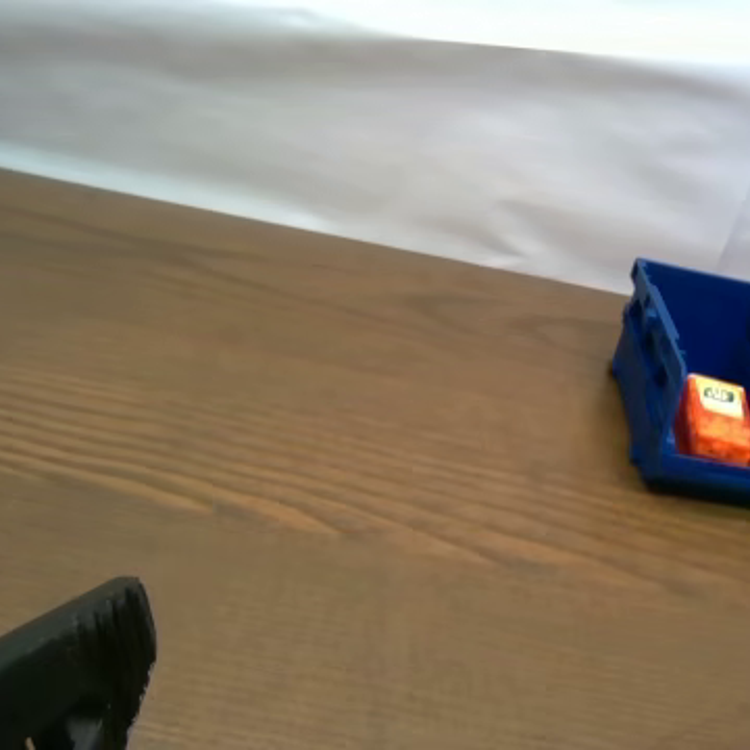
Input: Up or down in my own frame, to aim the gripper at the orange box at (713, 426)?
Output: down
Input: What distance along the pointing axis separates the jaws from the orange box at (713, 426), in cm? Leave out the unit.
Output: 26.4
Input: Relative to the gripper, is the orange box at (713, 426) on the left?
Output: No
